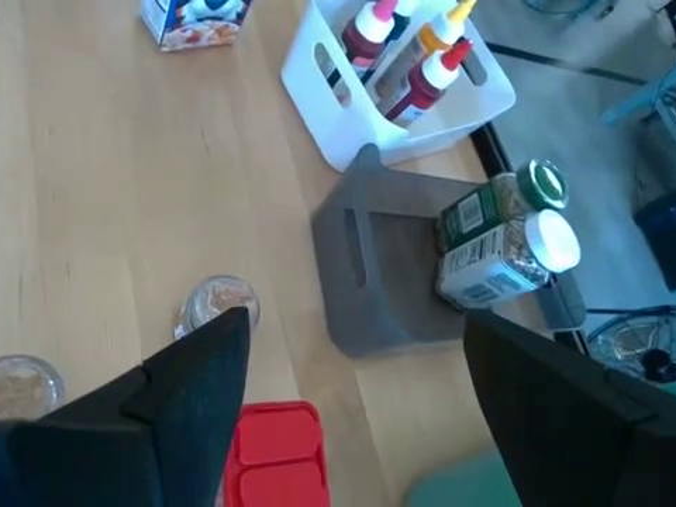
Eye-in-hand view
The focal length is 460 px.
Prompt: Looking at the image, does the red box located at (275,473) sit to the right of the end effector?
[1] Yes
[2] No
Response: 2

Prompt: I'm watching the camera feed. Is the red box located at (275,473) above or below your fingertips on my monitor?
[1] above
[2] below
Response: 2

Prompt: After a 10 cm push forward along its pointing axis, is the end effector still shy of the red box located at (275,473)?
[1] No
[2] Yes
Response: 1

